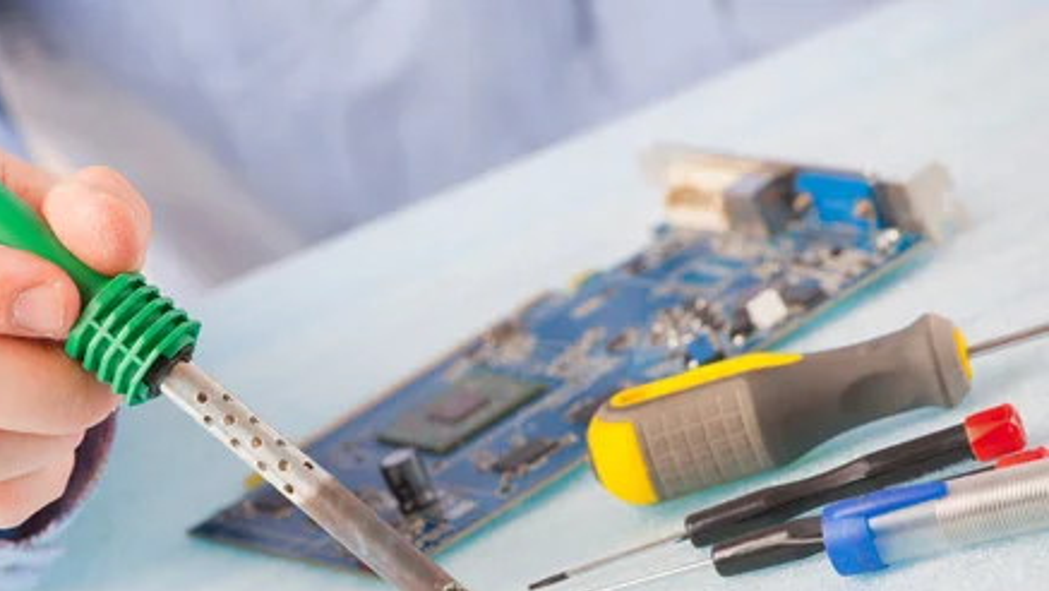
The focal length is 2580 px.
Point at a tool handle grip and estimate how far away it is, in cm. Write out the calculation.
Position in the image: (766, 412)
Edge pixels: (594, 460), (963, 354)
Size in pixels = sqrt((963 - 594)**2 + (460 - 354)**2) = 384 px
Physical size ~ 9.7 cm
Distance from the camera = focal length * physical size / size in pixels = 2580 * 9.7 / 384 = 65.2 cm
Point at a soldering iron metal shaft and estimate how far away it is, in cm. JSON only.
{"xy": [332, 505], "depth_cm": 58.4}
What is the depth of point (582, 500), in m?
0.689
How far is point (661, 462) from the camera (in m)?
0.652
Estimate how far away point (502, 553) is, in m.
0.677
